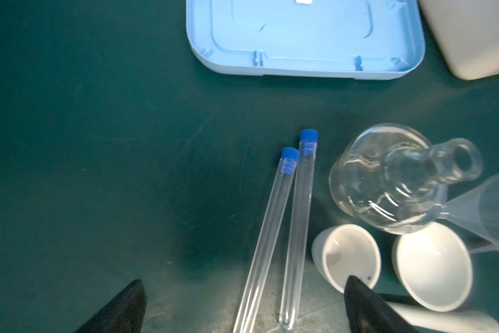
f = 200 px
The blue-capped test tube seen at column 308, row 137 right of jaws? Yes
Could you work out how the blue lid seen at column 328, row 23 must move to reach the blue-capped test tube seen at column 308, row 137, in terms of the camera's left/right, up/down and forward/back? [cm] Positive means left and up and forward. 3.2, -11.6, -3.2
